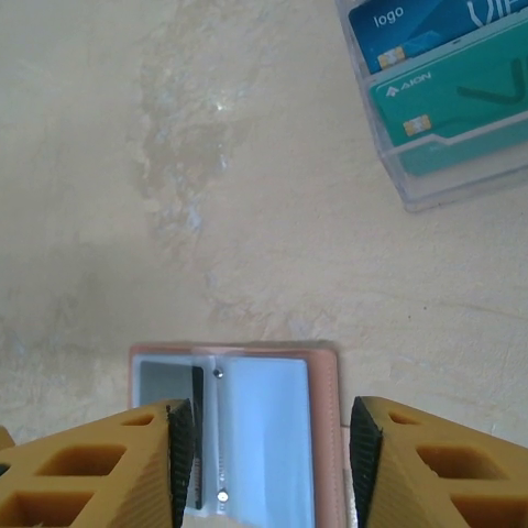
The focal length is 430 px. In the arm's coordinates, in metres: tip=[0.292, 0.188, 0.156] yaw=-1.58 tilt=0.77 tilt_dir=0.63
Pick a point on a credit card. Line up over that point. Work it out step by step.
Credit card: at (395, 30)
Where the gripper would land: (416, 359)
Offset right in the image ~ 0.009 m, after correcting for the viewing angle (in raw pixels, the point is left of the landing spot)
Offset up in the image ~ 0.141 m
Image right, in the arm's axes = (cos(yaw), sin(yaw)) = (cos(-1.58), sin(-1.58)) = (-0.009, -1.000)
Image up, in the arm's axes = (-sin(yaw), cos(yaw)) = (1.000, -0.009)
Move = offset right * image right + offset up * image up = 0.009 * (-0.009, -1.000) + 0.141 * (1.000, -0.009) = (0.141, -0.010) m
Goal = tip + move = (0.292, 0.188) + (0.141, -0.010) = (0.433, 0.178) m
Distance to move = sqrt(0.141**2 + (-0.010)**2) = 0.141 m
Lined up before moving (within 0.02 m)? 0.141 >= 0.02, so no
